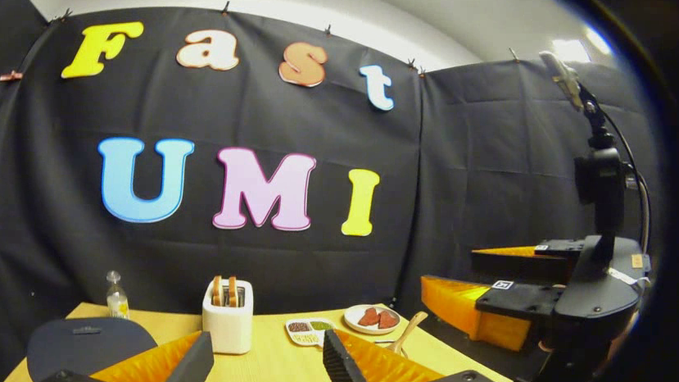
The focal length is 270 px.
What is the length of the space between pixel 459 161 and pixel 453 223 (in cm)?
29.8

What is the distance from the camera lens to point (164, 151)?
0.70m

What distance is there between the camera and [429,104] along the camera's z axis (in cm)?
111.2

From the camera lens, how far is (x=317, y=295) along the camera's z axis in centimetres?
96.5

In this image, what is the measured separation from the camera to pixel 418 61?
3.963ft

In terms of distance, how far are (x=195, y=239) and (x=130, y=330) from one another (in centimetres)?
49.5

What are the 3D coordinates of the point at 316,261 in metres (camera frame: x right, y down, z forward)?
(-0.080, 0.304, 0.959)

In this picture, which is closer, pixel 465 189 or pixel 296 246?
pixel 296 246

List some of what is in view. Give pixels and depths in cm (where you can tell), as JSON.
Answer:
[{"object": "small bottle", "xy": [118, 297], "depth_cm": 47.9}, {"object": "white toaster", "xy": [228, 317], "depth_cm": 49.7}, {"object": "wooden spoon", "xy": [412, 322]}, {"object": "dark rice cooker", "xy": [87, 342], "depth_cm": 20.6}]

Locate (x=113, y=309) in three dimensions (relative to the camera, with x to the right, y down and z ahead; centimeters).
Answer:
(-61.6, 37.9, 45.7)

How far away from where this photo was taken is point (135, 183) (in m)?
0.65

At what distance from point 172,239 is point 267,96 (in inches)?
26.52

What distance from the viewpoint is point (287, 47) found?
0.92 metres

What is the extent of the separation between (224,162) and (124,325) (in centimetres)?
64.6

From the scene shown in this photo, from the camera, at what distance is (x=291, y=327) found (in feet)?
2.32

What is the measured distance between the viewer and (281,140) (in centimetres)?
91.1

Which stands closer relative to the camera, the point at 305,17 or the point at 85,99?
the point at 85,99

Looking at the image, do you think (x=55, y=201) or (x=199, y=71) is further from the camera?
(x=199, y=71)
